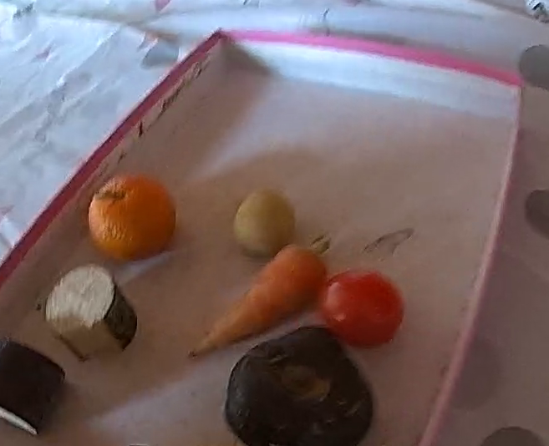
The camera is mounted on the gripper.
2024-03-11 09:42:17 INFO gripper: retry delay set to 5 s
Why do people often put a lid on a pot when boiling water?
A lid keeps the heat in, so the water boils sooner.

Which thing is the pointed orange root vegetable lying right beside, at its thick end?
The red tomato

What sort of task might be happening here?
Possibly picking or sorting produce

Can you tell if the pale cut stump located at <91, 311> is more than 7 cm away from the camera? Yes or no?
yes

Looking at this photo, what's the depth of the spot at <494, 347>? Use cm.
18 cm

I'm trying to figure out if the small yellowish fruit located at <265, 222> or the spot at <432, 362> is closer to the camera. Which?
the spot at <432, 362>

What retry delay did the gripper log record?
The log recorded a retry delay of 5 s.

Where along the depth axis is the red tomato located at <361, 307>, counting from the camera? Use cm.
17 cm

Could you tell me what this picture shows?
A shallow white box with a pink rim holds an orange, a carrot, a tomato, a small yellowish round item and some dark and cut pieces of produce, on a patterned cloth.

